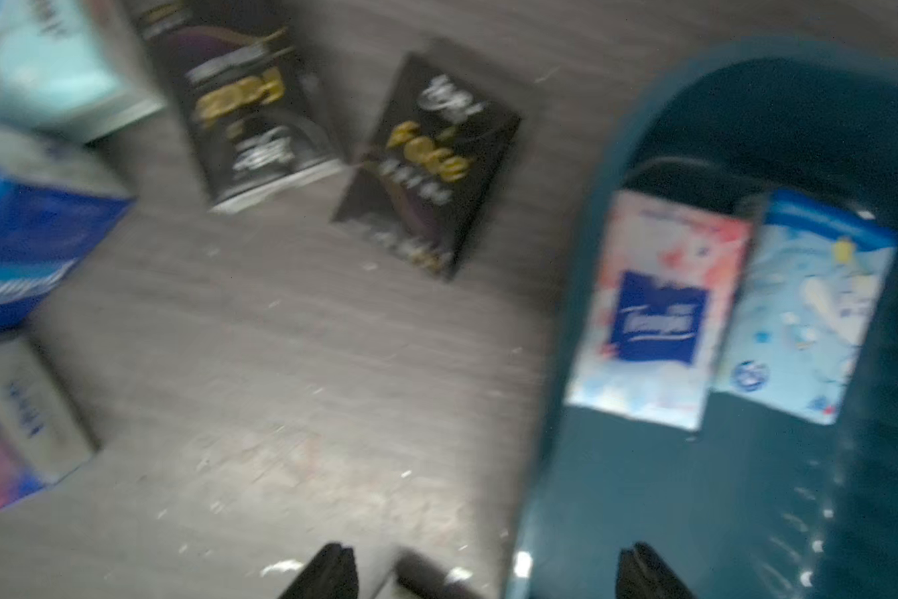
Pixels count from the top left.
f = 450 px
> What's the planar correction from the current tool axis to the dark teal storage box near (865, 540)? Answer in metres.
0.150 right, 0.073 down
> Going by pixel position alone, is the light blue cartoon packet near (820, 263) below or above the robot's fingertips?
above
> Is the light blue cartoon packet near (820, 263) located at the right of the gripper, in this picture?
yes
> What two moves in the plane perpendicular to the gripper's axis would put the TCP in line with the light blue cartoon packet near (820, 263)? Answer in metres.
0.112 right, 0.031 up
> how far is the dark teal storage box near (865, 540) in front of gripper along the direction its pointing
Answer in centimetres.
6.3
